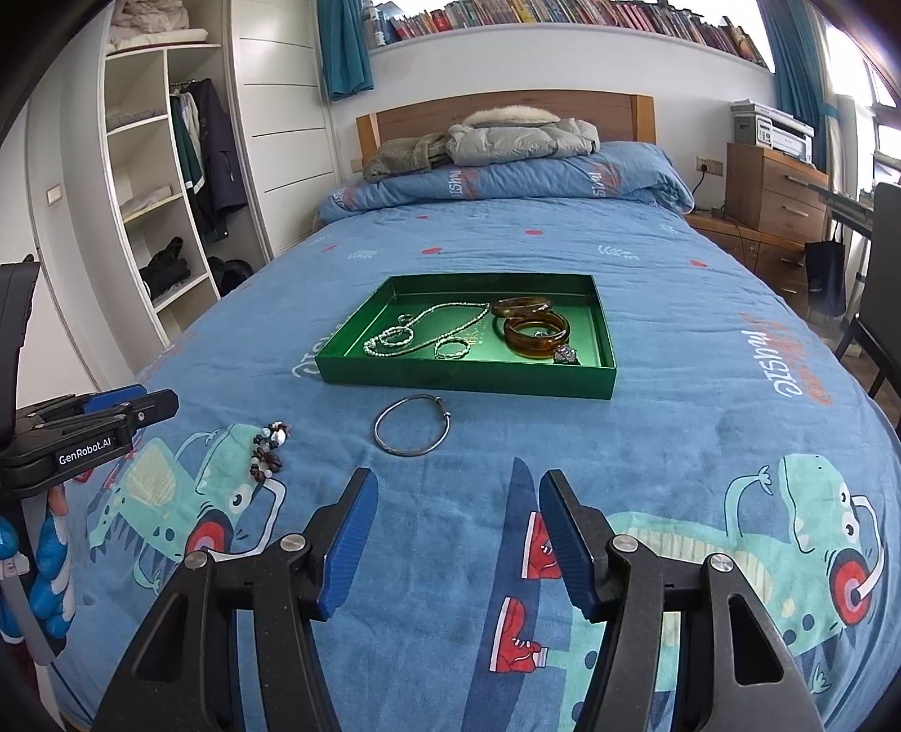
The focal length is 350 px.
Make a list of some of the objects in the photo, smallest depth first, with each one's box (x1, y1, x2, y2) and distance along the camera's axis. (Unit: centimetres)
1. green tray: [315, 273, 616, 399]; 30.3 cm
2. brown bangle: [504, 311, 570, 358]; 36.6 cm
3. brown bangle: [491, 296, 552, 318]; 38.3 cm
4. silver necklace: [363, 302, 490, 358]; 41.3 cm
5. gray puffer jacket: [447, 118, 599, 167]; 110.5 cm

